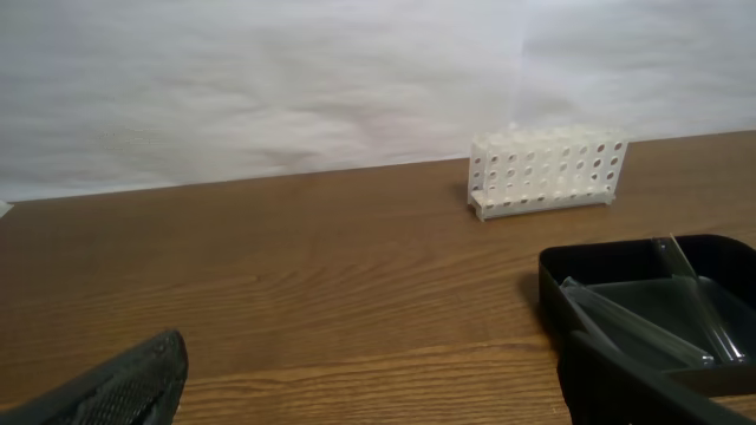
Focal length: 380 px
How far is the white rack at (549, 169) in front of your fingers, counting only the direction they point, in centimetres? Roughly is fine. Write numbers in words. Thirty-seven centimetres.
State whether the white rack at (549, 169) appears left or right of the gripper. Right.
